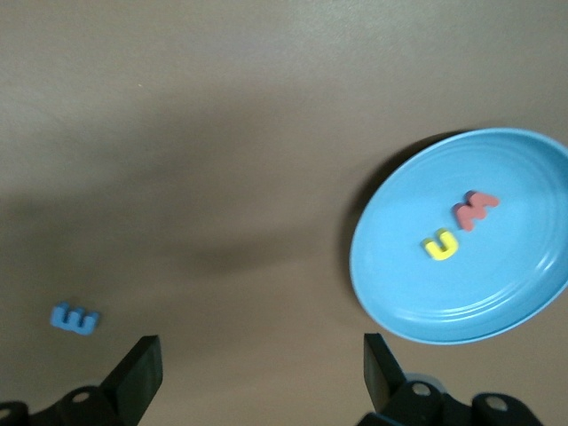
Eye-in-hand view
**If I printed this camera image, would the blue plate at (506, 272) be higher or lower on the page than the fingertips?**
higher

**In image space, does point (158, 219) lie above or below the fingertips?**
above

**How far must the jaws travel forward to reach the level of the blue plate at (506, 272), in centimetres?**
roughly 14.5cm

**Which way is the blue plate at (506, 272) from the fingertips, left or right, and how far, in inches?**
8.4in right

